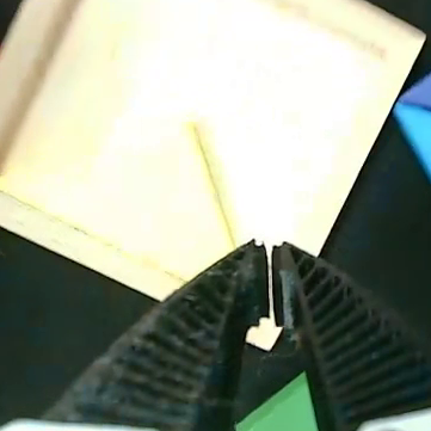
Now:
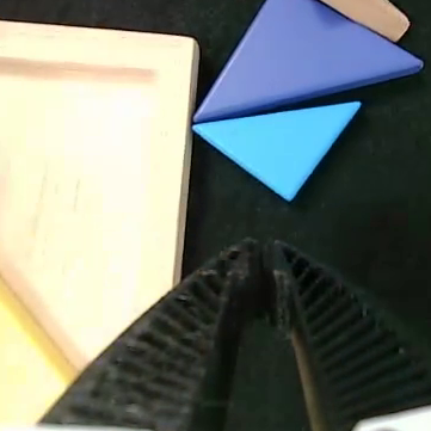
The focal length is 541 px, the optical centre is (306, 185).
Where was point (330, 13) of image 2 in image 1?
out of view
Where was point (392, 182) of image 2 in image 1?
out of view
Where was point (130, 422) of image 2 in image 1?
on the gripper
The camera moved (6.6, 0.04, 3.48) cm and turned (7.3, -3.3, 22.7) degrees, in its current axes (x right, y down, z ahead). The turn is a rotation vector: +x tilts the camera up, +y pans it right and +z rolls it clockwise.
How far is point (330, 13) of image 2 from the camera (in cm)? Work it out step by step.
Same point in image 1: out of view, so can't triangulate
Estimated depth ≈ 15.9 cm
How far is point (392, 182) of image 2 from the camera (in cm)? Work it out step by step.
Same point in image 1: out of view, so can't triangulate
Estimated depth ≈ 16.3 cm
